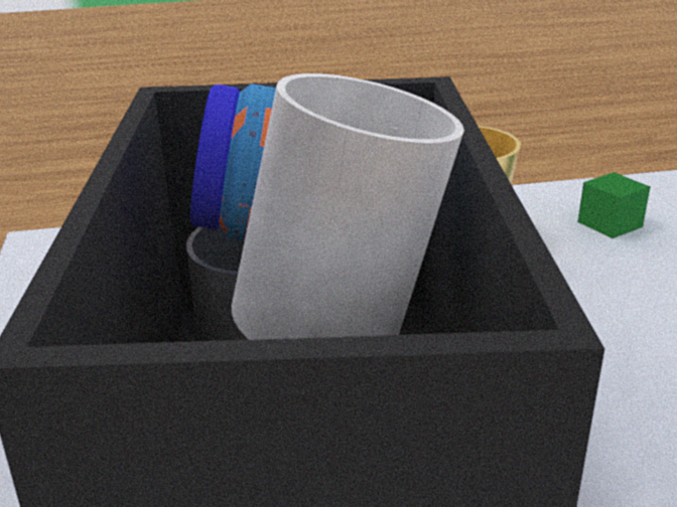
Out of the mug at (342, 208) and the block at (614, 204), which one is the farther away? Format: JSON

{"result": "block"}

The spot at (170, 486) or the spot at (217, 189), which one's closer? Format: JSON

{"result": "spot at (170, 486)"}

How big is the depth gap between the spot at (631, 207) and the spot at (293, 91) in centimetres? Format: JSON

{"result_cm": 35.9}

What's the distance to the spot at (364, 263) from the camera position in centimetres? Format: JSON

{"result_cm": 30.2}

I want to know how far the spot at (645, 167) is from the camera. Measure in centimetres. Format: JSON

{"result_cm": 243.2}

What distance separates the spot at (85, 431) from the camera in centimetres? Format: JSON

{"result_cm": 26.9}

